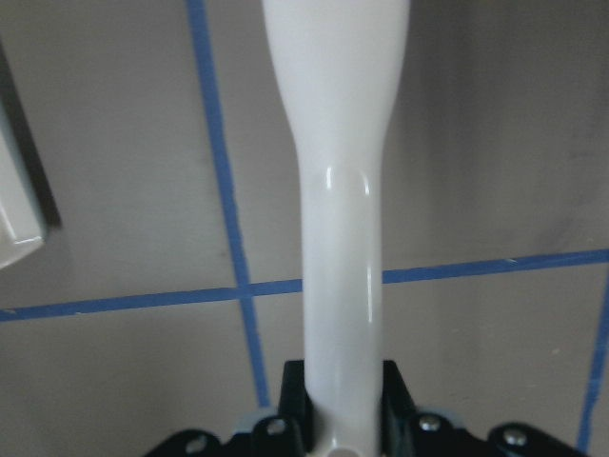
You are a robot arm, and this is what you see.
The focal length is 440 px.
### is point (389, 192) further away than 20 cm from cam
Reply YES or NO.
YES

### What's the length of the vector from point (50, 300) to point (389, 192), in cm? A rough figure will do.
24 cm

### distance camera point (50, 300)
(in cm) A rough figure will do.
30 cm

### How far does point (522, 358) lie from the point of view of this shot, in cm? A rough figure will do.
31 cm

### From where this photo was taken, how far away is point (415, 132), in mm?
256 mm

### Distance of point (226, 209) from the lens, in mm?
276 mm

